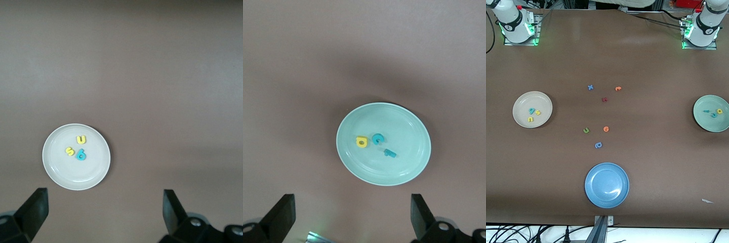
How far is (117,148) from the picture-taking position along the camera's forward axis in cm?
58.2

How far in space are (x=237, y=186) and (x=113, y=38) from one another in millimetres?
567

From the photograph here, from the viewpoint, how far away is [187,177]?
0.586 metres

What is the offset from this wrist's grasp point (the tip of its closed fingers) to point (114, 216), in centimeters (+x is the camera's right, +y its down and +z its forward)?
(-1.1, 23.7, 44.3)

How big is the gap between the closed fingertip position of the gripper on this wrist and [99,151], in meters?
0.417

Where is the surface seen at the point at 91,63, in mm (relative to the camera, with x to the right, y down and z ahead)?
(-86, -163, 556)

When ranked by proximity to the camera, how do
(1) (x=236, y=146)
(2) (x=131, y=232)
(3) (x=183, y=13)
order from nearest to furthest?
1. (3) (x=183, y=13)
2. (1) (x=236, y=146)
3. (2) (x=131, y=232)

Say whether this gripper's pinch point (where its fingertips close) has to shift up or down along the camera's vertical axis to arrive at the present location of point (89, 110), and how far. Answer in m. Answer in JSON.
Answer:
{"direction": "up", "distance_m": 0.092}

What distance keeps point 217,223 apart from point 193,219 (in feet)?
2.017

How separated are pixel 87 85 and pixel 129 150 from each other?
0.741 ft

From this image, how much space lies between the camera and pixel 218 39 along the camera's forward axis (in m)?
0.541

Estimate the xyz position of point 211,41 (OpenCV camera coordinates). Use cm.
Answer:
(25.1, -22.1, 54.2)

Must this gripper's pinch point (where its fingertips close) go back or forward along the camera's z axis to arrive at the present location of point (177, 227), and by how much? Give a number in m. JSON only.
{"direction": "back", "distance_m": 0.050}

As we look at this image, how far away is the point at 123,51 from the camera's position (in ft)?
1.805

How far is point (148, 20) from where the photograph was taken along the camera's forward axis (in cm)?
54.0

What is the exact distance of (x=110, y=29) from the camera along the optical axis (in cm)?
54.5

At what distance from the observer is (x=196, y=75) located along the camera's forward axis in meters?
0.553

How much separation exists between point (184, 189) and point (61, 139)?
1.302ft

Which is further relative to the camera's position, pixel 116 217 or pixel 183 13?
pixel 116 217

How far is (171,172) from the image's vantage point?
58.6 cm

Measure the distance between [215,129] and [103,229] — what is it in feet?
1.506

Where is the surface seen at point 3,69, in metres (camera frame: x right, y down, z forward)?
(-0.344, -0.153, 0.564)

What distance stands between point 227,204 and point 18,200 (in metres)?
0.649

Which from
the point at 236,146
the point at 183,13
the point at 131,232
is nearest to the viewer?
the point at 183,13

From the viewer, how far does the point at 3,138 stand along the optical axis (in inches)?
23.11
